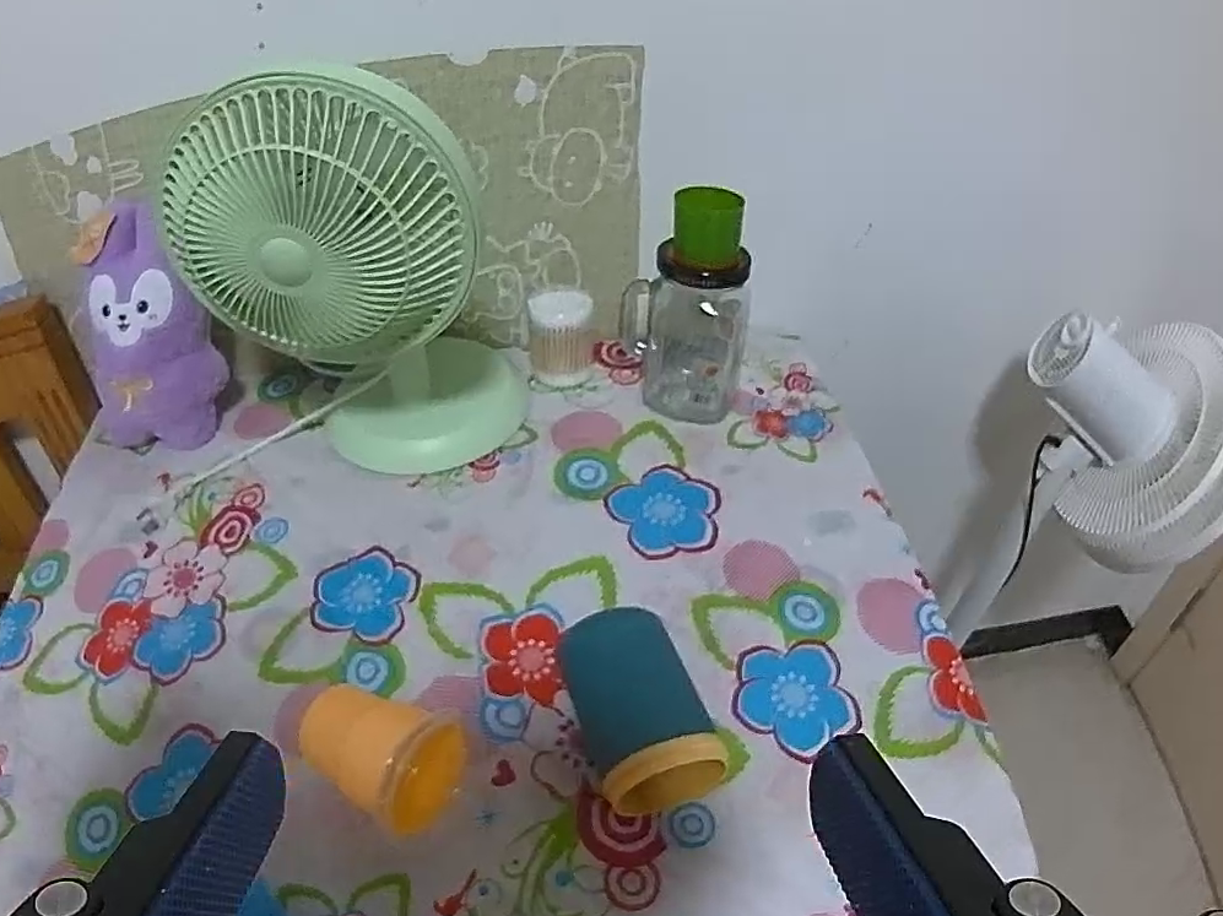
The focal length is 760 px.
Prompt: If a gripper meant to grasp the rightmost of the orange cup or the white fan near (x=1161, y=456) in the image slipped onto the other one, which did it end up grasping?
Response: The orange cup

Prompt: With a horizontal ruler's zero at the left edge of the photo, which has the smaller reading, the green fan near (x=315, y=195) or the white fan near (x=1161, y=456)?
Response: The green fan

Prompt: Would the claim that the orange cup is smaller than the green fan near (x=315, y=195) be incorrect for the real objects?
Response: No

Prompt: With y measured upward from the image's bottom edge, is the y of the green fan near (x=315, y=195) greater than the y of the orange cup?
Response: Yes

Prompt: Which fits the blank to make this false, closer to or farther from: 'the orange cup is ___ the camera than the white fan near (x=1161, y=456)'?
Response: Farther from

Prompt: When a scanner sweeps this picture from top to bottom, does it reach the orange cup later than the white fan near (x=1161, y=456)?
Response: Yes

